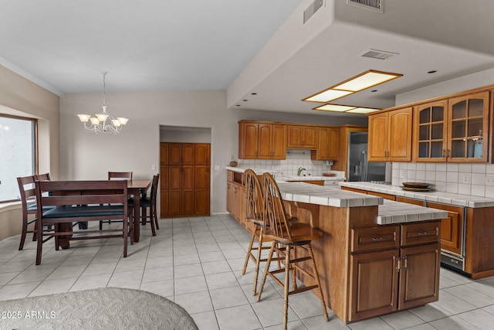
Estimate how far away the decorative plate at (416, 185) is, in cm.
347.3
